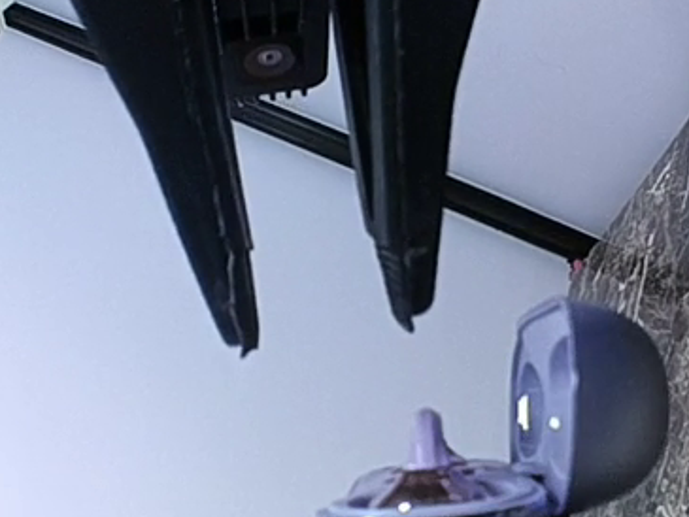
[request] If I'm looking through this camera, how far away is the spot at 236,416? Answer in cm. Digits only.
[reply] 65.5
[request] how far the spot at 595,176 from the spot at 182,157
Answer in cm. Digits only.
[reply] 72.9
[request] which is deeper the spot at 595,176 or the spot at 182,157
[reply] spot at 595,176
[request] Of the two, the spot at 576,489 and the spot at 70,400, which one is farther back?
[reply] spot at 70,400
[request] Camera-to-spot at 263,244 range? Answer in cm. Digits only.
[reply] 77.0
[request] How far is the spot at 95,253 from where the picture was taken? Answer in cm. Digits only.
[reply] 73.0
